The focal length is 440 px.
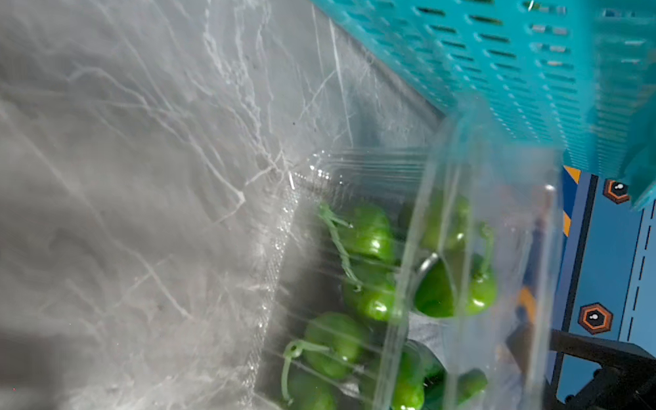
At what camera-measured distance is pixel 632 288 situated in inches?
27.98

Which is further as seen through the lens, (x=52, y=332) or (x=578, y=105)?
(x=578, y=105)

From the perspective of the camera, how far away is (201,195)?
0.118m

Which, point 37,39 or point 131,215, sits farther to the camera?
point 131,215

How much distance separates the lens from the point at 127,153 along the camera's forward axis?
97mm

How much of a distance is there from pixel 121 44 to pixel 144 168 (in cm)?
2.5

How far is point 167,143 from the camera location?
10.6 cm

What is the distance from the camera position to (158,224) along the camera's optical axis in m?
0.107

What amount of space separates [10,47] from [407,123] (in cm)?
18.3

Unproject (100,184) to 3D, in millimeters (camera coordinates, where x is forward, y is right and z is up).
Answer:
(92, -50, 4)

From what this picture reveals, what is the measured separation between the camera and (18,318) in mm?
80

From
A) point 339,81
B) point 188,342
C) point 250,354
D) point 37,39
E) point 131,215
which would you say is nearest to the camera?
point 37,39

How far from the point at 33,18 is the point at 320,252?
119 mm

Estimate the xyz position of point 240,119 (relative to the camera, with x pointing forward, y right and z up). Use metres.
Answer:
(0.127, -0.026, 0.023)

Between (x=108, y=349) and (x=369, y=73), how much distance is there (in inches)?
5.51

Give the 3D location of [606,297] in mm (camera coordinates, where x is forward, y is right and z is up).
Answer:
(722, 428, -138)

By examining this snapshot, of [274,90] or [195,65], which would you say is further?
[274,90]

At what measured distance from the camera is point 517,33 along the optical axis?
0.389 feet

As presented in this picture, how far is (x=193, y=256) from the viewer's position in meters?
0.117

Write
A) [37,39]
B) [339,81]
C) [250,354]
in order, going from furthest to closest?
[339,81], [250,354], [37,39]

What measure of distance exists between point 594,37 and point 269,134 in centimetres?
8.5

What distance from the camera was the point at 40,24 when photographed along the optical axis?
0.258 feet

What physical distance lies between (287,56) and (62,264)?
8.8 cm
